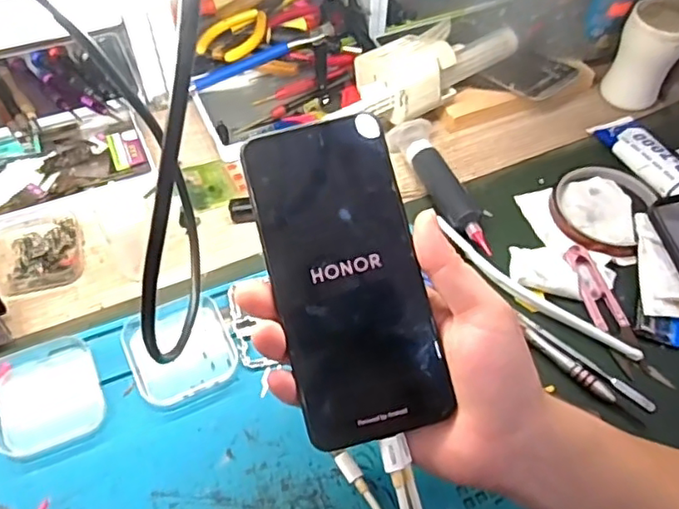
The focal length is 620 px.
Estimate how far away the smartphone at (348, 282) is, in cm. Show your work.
Edges: (303, 125), (385, 438)
True span parallel to the image plane ≈ 16.1 cm
Span in pixels = √((385 - 303)² + (438 - 125)²) = 324 px
Distance = focal length · true span / span in pixels = 620 · 16.1 / 324 = 30.8 cm
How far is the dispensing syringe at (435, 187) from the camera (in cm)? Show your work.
Edges: (411, 119), (490, 256)
True span parallel to the image plane ≈ 12.5 cm
Span in pixels = √((490 - 411)² + (256 - 119)²) = 158 px
Distance = focal length · true span / span in pixels = 620 · 12.5 / 158 = 49.1 cm
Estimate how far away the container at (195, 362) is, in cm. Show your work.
Edges: (129, 369), (229, 330)
True span parallel to the image plane ≈ 6.9 cm
Span in pixels = √((229 - 129)² + (369 - 330)²) = 107 px
Distance = focal length · true span / span in pixels = 620 · 6.9 / 107 = 40.0 cm
